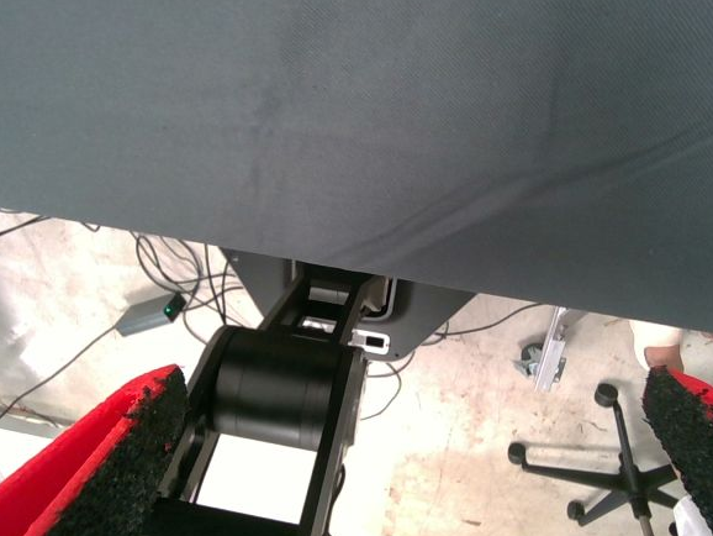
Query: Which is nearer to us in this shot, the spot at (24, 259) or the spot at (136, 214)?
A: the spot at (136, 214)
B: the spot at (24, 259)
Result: A
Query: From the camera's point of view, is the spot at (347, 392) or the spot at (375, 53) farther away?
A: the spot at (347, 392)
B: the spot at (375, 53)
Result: A
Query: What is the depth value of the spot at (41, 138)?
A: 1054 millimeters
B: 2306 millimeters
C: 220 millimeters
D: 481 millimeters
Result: C
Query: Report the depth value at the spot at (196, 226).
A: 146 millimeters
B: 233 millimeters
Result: B
